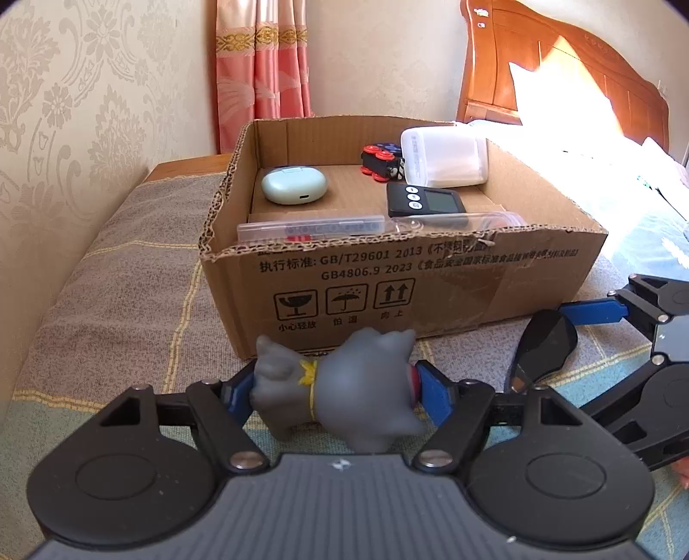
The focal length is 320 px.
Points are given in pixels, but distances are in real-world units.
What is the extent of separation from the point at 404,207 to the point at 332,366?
16.7cm

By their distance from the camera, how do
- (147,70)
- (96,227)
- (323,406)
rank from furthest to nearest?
(147,70), (96,227), (323,406)

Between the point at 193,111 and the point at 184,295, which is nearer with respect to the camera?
the point at 184,295

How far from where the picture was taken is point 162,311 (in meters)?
0.202

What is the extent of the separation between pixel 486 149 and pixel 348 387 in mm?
303

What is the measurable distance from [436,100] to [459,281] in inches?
57.00

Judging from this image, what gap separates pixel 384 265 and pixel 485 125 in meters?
1.257

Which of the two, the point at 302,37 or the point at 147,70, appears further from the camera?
the point at 302,37

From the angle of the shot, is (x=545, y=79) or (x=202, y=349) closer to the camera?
(x=202, y=349)

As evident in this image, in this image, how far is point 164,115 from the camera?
0.432m

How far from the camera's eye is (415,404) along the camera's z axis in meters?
0.127

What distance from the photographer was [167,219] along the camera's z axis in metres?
0.274

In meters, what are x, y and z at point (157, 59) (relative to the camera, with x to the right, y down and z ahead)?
(-0.294, -0.370, 0.354)

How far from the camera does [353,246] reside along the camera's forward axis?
0.437ft

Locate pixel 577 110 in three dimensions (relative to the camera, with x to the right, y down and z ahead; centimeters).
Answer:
(111.1, -83.6, 101.3)

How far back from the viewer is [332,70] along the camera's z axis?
1123 millimetres

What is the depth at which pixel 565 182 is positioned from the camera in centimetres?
73.4

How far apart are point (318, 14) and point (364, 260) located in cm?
135.6

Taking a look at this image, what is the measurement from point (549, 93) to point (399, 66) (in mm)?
690

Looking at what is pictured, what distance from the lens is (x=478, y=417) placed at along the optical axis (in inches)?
2.94

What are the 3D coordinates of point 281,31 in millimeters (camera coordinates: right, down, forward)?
(-166, -735, 685)

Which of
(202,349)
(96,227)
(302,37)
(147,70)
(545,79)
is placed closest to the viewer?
(202,349)

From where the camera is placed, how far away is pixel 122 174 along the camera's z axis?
1.072ft
